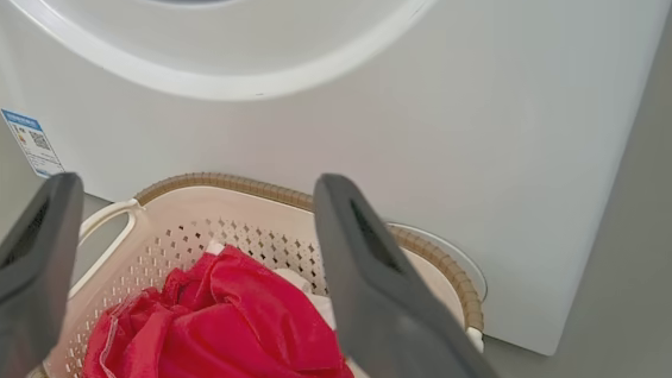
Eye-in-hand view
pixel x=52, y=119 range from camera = 59.6 cm
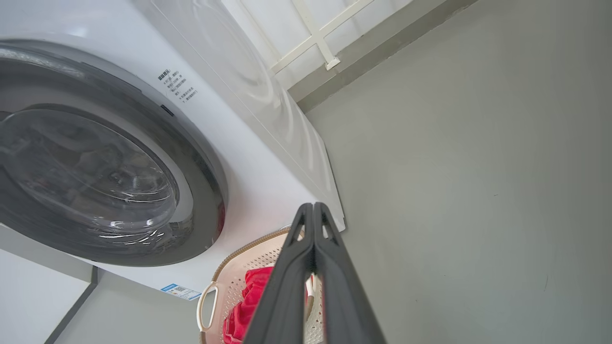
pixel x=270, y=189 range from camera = 49.4 cm
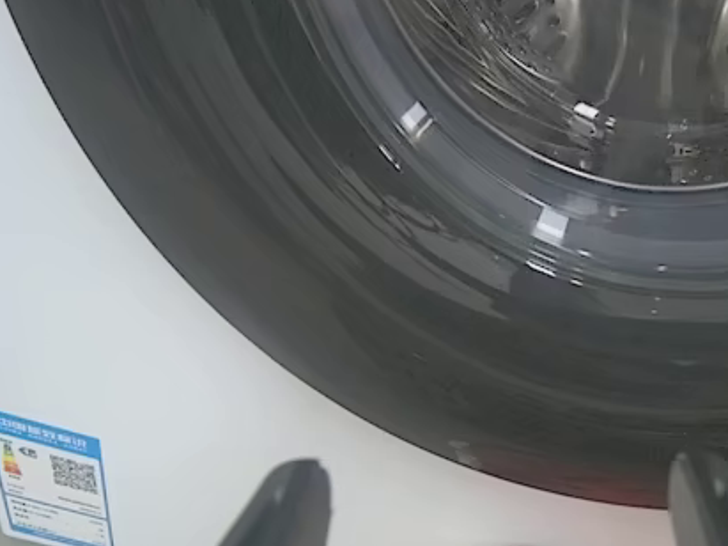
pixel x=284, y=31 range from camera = 35.9 cm
